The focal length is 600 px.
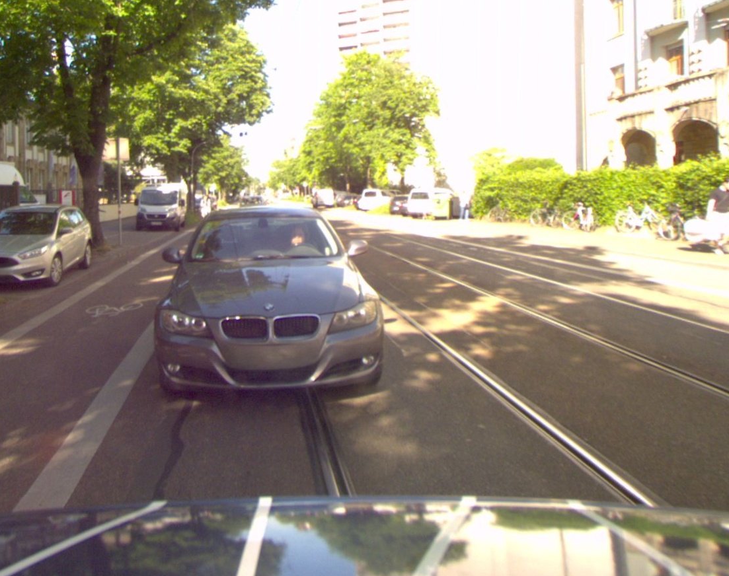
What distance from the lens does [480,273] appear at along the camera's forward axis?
12.4 m

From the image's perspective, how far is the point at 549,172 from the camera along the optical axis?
27.6 meters

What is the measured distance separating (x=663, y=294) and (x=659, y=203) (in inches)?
479

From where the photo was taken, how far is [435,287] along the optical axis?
10772 millimetres

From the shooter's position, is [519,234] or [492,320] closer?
[492,320]

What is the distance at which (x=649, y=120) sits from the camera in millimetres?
24757

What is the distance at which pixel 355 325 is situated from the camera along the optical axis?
4464 millimetres

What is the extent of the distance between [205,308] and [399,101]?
40.9 m

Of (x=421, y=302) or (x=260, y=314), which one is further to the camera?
(x=421, y=302)

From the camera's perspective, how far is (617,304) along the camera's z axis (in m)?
9.42

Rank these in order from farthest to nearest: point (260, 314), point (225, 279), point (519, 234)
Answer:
point (519, 234) > point (225, 279) > point (260, 314)

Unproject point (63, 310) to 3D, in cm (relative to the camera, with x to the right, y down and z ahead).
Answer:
(-479, 37, 901)

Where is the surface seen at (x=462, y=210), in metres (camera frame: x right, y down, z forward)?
(4.50, -3.93, 30.43)

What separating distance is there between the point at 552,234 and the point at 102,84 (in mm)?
15344

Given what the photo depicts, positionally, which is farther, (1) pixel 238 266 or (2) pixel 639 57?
(2) pixel 639 57

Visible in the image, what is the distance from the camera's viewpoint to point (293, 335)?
13.6ft

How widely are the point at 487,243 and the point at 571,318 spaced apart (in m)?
11.5

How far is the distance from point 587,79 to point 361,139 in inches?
741

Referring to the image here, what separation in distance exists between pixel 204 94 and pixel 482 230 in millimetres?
17210

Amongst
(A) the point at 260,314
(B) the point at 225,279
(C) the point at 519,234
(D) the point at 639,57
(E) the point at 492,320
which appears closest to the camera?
(A) the point at 260,314

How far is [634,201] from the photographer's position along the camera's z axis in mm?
20957

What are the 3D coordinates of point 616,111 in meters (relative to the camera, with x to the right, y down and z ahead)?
(10.36, -7.59, 26.71)

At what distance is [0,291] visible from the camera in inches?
406
